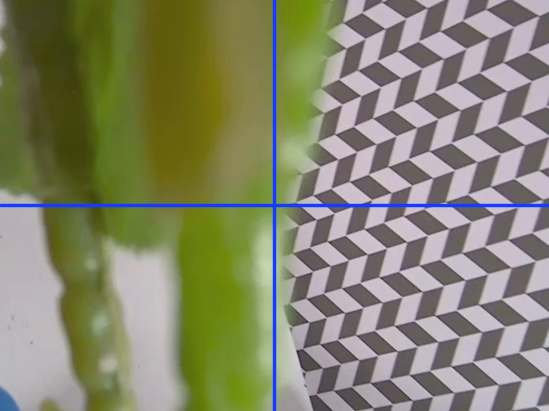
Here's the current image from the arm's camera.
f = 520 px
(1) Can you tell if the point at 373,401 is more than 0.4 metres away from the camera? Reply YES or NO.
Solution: YES
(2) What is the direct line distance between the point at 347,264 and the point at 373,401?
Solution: It comes to 0.147 metres.
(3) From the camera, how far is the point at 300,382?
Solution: Roughly 0.630 metres from the viewpoint.
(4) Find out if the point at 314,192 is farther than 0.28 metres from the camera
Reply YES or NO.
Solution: YES
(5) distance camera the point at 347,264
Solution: Somewhere near 0.637 metres.
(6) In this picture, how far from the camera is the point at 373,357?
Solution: Roughly 0.636 metres from the viewpoint.
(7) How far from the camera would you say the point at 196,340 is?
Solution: Roughly 0.067 metres.
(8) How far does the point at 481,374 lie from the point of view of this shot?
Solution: The camera is 0.606 metres from the point at 481,374.
